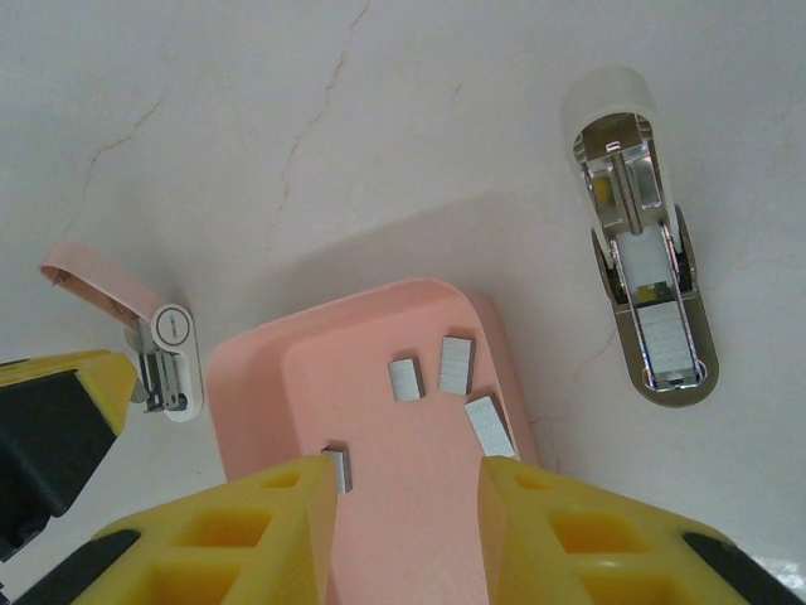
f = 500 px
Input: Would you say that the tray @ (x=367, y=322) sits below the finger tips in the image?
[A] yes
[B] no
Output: [B] no
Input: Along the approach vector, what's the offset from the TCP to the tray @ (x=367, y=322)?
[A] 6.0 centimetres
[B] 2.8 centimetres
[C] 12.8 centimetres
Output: [C] 12.8 centimetres
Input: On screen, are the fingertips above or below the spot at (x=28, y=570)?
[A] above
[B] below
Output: [A] above
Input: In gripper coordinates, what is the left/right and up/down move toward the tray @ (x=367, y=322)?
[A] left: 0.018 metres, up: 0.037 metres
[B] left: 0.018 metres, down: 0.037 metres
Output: [B] left: 0.018 metres, down: 0.037 metres
